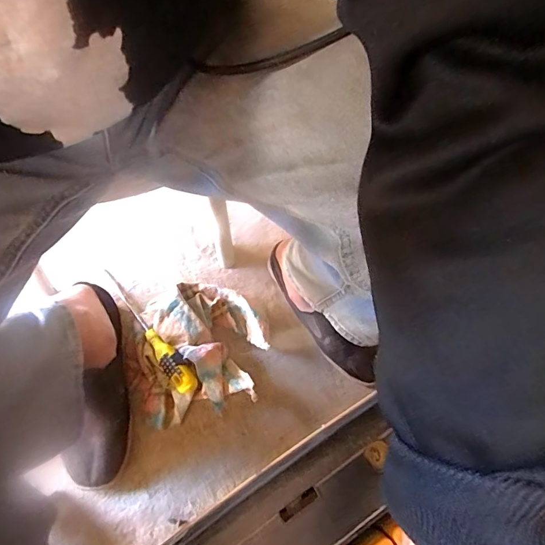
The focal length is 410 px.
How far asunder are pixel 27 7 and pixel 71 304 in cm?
40.0

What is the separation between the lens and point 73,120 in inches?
9.15

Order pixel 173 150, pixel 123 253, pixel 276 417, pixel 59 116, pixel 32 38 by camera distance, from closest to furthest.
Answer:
1. pixel 32 38
2. pixel 59 116
3. pixel 173 150
4. pixel 276 417
5. pixel 123 253

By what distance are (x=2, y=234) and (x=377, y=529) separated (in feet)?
1.12

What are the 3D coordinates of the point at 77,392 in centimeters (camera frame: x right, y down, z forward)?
(-22.3, 13.7, 46.6)

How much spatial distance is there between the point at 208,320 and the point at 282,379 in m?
0.14

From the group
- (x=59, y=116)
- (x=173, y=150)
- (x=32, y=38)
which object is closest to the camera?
(x=32, y=38)

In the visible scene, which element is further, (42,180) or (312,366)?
(312,366)

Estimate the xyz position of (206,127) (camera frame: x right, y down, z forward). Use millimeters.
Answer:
(-52, -114, 322)

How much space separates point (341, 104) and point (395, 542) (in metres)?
0.28

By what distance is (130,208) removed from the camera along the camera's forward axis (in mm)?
692

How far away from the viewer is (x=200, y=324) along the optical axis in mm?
568

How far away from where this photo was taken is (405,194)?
0.507 ft

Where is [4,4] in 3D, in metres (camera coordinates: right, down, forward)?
(-0.094, -0.094, 0.145)

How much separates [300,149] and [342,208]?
5.4 centimetres

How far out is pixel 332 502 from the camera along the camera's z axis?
25.6 cm

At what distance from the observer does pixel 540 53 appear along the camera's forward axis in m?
0.12

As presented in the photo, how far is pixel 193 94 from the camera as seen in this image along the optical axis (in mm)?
316

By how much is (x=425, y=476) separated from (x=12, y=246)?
316mm

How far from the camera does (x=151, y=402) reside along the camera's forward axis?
54.9 centimetres

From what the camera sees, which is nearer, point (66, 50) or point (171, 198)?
point (66, 50)

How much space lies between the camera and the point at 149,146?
1.216 ft

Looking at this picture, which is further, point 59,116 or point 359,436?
point 359,436
